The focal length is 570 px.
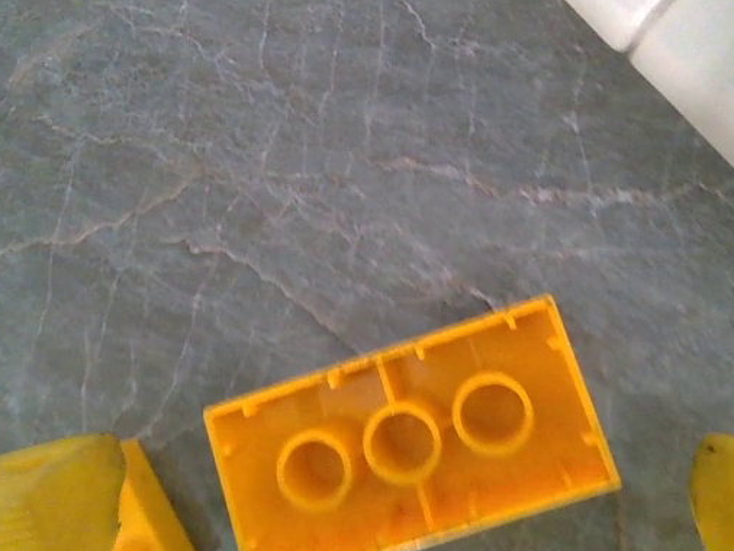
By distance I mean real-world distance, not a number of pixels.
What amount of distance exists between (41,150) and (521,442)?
0.13 meters

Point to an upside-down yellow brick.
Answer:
[408, 463]

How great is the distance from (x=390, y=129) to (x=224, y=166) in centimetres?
3.9

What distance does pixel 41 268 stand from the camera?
0.14m

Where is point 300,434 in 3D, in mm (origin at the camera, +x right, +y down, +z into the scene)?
(-11, 27, 100)

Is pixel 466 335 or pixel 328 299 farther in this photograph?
pixel 328 299

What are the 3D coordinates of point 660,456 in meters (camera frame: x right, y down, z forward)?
(0.057, 0.035, 0.108)

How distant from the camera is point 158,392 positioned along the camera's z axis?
0.427ft

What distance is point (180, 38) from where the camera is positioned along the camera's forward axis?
137mm

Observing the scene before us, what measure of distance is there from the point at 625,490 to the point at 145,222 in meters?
0.12

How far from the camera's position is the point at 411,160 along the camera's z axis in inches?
4.83

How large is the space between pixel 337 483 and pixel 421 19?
98 mm

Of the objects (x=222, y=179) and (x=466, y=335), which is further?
(x=222, y=179)

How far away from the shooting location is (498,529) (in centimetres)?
11.3

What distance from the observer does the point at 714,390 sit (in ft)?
0.35

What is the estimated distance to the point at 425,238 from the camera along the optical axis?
0.12 metres

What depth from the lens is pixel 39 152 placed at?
14.2 cm

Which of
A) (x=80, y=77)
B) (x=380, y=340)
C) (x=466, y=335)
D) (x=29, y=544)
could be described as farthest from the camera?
(x=80, y=77)
